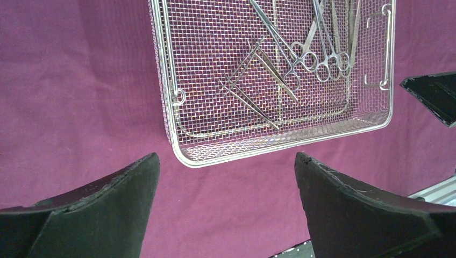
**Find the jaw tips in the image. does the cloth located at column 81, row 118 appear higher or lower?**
higher

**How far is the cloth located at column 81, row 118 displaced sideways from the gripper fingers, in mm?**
156 mm to the left

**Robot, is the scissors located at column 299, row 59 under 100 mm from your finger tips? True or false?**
false

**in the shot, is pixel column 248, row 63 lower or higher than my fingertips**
higher

